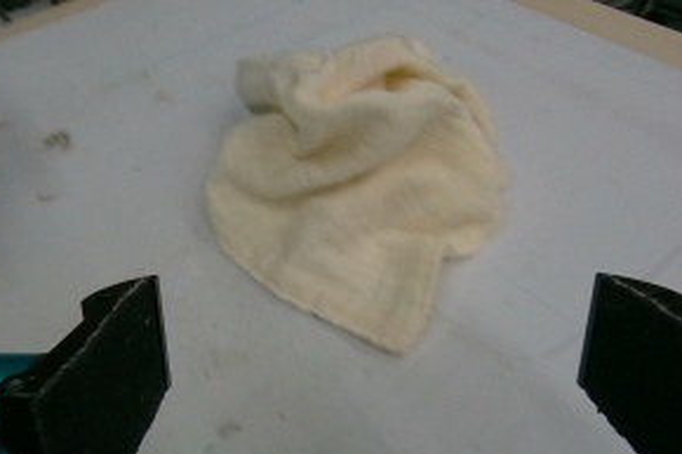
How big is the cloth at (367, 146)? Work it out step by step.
Actual size ≈ 12.9 cm
Edge pixels: (269, 287), (430, 58)
Apparent size = √((430 - 269)² + (287 - 58)²) = 280 px
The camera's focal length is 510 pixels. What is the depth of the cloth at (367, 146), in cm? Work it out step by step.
Distance = focal length · actual size / apparent size = 510 · 12.9 / 280 = 23.5 cm
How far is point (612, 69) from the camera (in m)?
0.324
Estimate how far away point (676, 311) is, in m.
0.077
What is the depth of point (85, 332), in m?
0.076
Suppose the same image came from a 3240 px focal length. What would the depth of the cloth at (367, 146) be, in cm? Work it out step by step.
Distance = focal length · actual size / apparent size = 3240 · 12.9 / 280 = 149.3 cm
